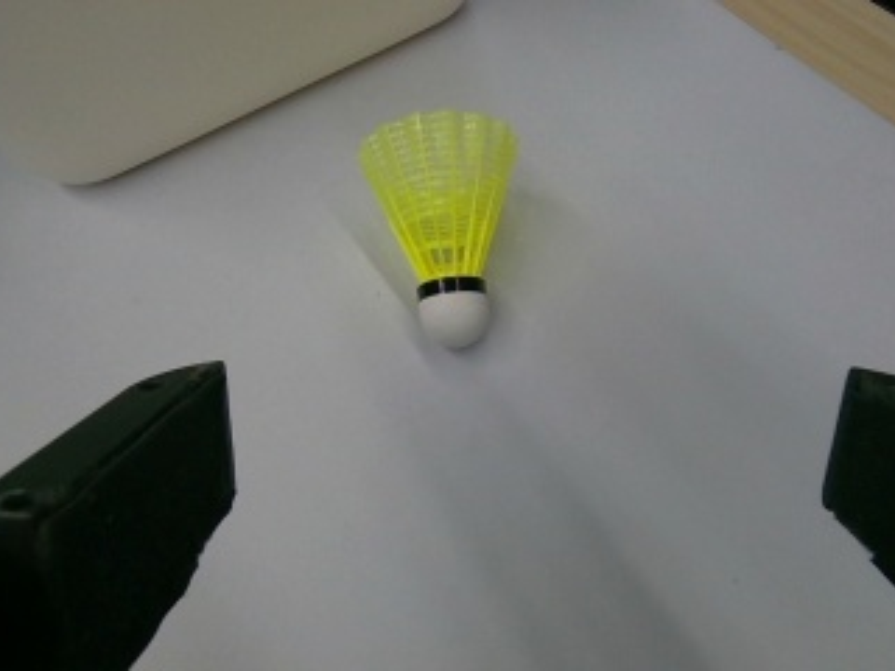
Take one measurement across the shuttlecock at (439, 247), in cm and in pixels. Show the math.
Actual size ≈ 8.3 cm
Opposite edges: (439, 113), (439, 342)
Apparent size = 342 - 113 = 229 px
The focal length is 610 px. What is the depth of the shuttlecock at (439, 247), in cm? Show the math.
Distance = focal length × actual size / apparent size = 610 × 8.3 / 229 = 22.1 cm
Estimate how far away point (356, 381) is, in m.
0.236
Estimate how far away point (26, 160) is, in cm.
26.1
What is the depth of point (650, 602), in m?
0.194
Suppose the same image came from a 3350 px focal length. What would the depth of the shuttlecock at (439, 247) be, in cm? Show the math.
Distance = focal length × actual size / apparent size = 3350 × 8.3 / 229 = 121.4 cm
